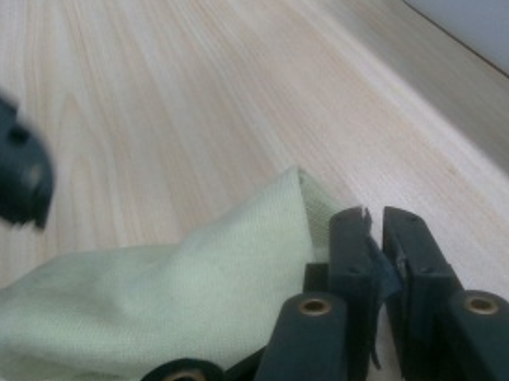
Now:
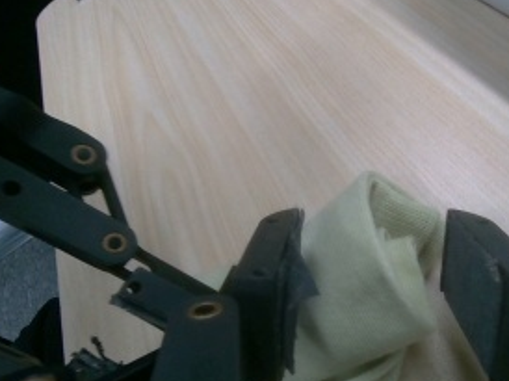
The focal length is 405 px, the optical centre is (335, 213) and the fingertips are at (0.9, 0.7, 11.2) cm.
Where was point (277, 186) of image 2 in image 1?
[198, 183]
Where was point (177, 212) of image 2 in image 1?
[84, 202]
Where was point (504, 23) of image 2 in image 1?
[448, 42]
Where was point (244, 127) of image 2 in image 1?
[172, 119]
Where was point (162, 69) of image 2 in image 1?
[93, 50]
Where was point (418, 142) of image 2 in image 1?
[351, 148]
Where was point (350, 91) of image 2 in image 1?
[288, 92]
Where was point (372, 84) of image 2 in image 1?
[312, 87]
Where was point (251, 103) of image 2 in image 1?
[184, 94]
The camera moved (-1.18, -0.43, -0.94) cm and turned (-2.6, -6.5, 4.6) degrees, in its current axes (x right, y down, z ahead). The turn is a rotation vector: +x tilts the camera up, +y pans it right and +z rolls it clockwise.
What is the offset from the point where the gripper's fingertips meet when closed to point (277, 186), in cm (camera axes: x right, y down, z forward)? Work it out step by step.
Same point in image 1: (198, 183)
Lens distortion: small
Without the rotation = (198, 183) rotated by (2.6, 6.5, -4.6) degrees = (244, 175)
Disparity in x = 244 − 277 = -33 px
Pixels from centre = 244 − 335 = -91 px
Depth = (focal length × move right − pixels from centre × move ahead) ÷ disparity = (405 × (-1.18) − (-91) × (-0.94)) ÷ (-33) = (-477.9 − 85.54) ÷ (-33) = -563.44 ÷ (-33) = 17.1 cm
Right of the camera = (x − centre x) × depth ÷ focal length = (277 − 335) × 17.1 ÷ 405 = -2.4 cm
Down from the camera = (y − centre y) × depth ÷ focal length = (186 − 213) × 17.1 ÷ 405 = -1.1 cm
From the fingertips = (right, down, depth) − fingertips = (-2.4, -1.1, 17.1) − (0.9, 0.7, 11.2) = (-3.3, -1.8, 5.9) cm
If I closed now, would that point be between the fingertips? no
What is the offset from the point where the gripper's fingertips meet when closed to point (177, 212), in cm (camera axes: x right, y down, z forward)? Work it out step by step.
Same point in image 1: (84, 202)
Lens distortion: small
Without the rotation = (84, 202) rotated by (2.6, 6.5, -4.6) degrees = (143, 202)
Disparity in x = 143 − 177 = -34 px
Pixels from centre = 143 − 335 = -192 px
Depth = (focal length × move right − pixels from centre × move ahead) ÷ disparity = (405 × (-1.18) − (-192) × (-0.94)) ÷ (-34) = (-477.9 − 180.48) ÷ (-34) = -658.38 ÷ (-34) = 19.4 cm
Right of the camera = (x − centre x) × depth ÷ focal length = (177 − 335) × 19.4 ÷ 405 = -7.6 cm
Down from the camera = (y − centre y) × depth ÷ focal length = (212 − 213) × 19.4 ÷ 405 = 0.0 cm
From the fingertips = (right, down, depth) − fingertips = (-7.6, 0.0, 19.4) − (0.9, 0.7, 11.2) = (-8.5, -0.7, 8.2) cm
If I closed now, would that point be between the fingertips? no
